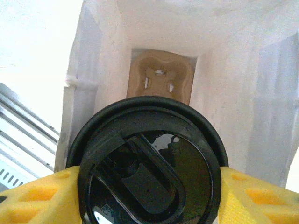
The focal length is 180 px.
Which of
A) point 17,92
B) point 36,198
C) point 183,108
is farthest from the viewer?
point 17,92

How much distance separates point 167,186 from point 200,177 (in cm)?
1.6

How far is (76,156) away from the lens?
94 millimetres

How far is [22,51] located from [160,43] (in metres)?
0.255

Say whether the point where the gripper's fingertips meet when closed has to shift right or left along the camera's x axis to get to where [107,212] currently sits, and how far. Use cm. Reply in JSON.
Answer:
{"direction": "left", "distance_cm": 2.0}

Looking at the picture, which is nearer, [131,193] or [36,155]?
[131,193]

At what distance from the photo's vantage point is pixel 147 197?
0.081 meters

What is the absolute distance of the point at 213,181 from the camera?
8.3 cm

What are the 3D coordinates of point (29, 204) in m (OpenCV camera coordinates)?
(-0.039, 0.030, 0.060)

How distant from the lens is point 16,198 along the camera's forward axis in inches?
2.52

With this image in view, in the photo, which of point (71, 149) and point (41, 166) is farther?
point (41, 166)

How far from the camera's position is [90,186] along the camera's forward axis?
79 mm

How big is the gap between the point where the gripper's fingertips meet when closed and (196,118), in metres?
0.038

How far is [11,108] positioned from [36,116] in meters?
0.047

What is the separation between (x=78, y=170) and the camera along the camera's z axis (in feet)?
0.284

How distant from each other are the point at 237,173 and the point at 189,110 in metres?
0.037

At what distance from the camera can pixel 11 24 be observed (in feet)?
1.084

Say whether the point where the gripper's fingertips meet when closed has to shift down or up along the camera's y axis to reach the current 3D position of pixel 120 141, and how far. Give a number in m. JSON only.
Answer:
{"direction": "up", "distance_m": 0.021}

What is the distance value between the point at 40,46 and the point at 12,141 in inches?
7.46

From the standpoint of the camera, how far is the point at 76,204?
0.083 m

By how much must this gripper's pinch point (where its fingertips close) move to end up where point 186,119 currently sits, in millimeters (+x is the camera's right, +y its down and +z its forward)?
(18, -30, 0)

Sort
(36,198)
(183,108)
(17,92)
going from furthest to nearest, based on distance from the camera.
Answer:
(17,92) → (183,108) → (36,198)

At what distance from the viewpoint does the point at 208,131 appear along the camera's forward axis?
0.315 ft

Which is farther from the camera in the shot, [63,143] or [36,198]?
[63,143]

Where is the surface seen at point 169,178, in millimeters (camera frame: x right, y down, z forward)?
(9, 29, 80)

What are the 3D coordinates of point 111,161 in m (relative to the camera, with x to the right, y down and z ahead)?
(-0.017, 0.022, 0.081)
